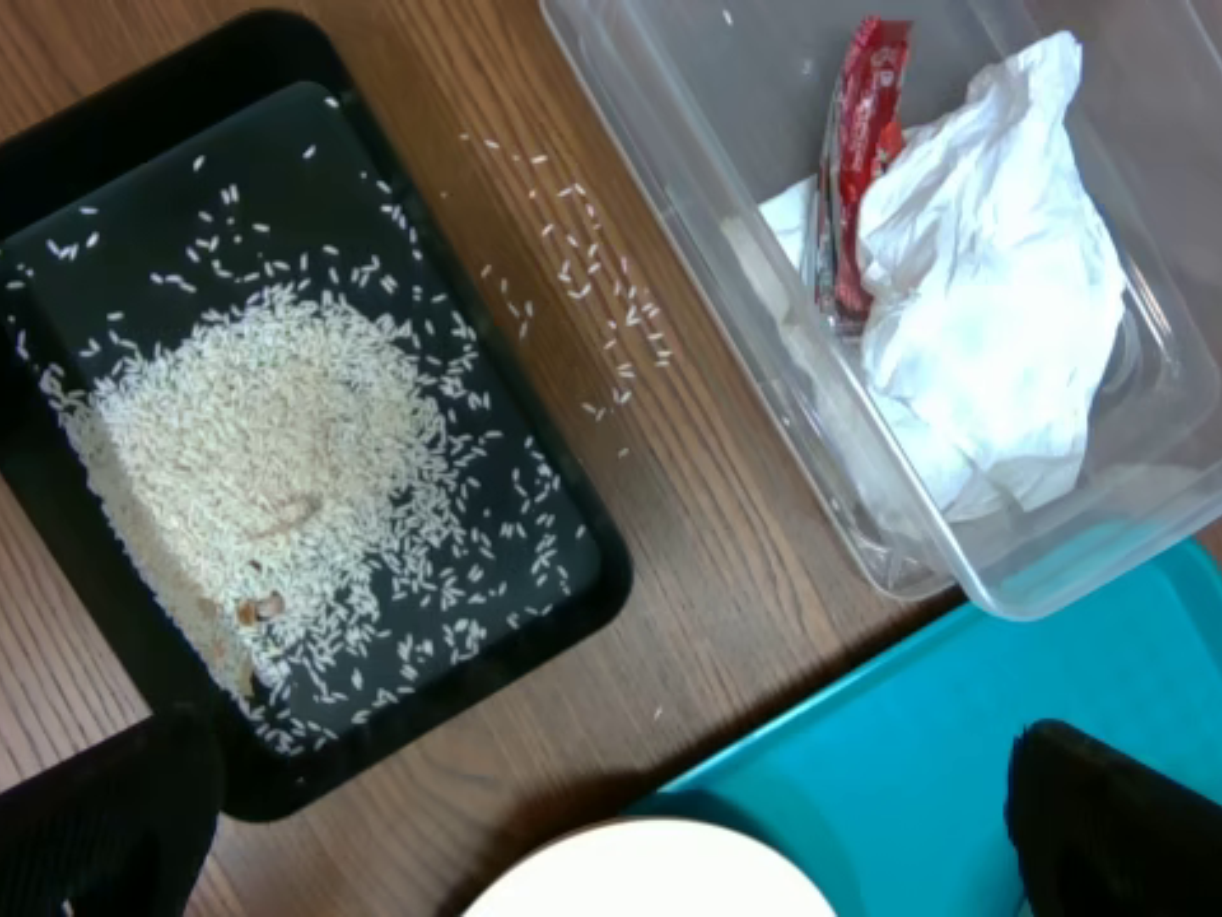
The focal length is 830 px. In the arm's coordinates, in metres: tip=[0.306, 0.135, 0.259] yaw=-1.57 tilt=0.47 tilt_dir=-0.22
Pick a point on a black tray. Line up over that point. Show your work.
Black tray: at (8, 194)
Going straight down, the gripper lands at: (548, 541)
Gap right in the picture ≈ -0.212 m
Gap up in the picture ≈ 0.136 m
Picture right, in the arm's axes = (cos(yaw), sin(yaw)) = (cos(-1.57), sin(-1.57)) = (0.001, -1.000)
Picture up, in the arm's axes = (-sin(yaw), cos(yaw)) = (1.000, 0.001)
Move = gap right * picture right + gap up * picture up = -0.212 * (0.001, -1.000) + 0.136 * (1.000, 0.001) = (0.136, 0.212) m
Target = tip + move = (0.306, 0.135) + (0.136, 0.212) = (0.442, 0.347) m
Length of the move = sqrt(0.136^2 + 0.212^2) = 0.252 m
Lined up before the move (within 0.02 m)? 0.252 >= 0.02, so no
